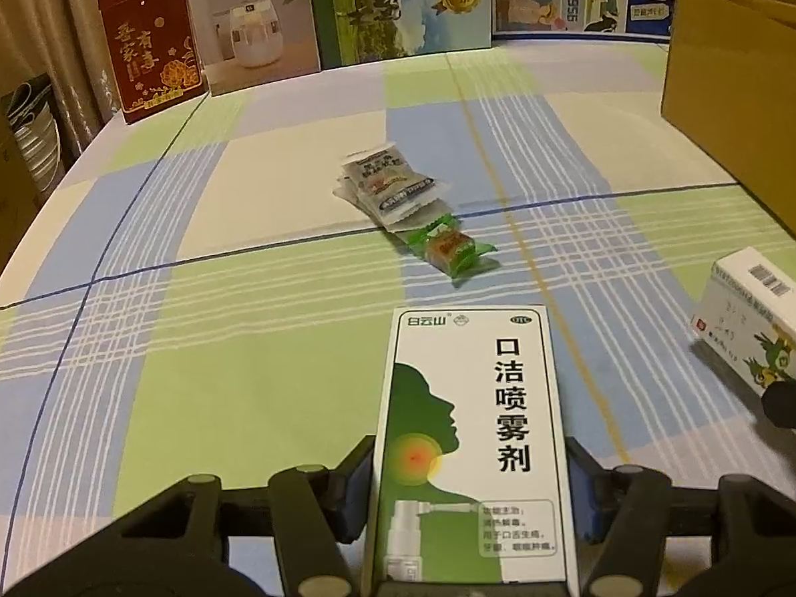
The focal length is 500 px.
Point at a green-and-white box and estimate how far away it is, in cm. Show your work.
Location: (471, 488)
Edges: (376, 446), (564, 452)
Apparent span = √((564 - 376)² + (452 - 446)²) = 188 px
Physical span ≈ 5.3 cm
Distance = focal length × physical span / apparent span = 500 × 5.3 / 188 = 14.1 cm
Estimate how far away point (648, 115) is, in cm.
40.8
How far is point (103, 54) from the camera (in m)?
1.003
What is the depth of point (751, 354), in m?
0.183
